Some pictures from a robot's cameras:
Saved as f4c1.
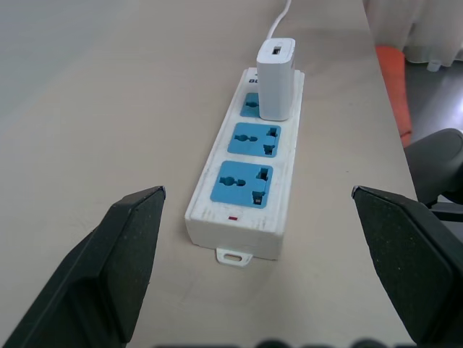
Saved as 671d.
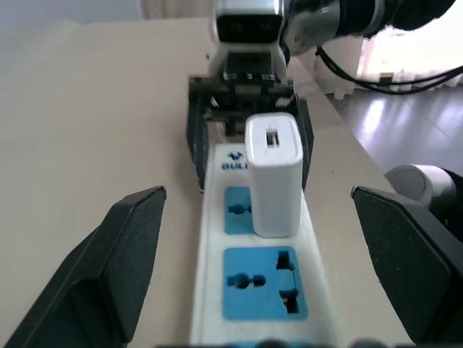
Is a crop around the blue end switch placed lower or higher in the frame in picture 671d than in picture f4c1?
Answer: Lower.
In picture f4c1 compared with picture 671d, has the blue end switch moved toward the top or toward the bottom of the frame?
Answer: Toward the top.
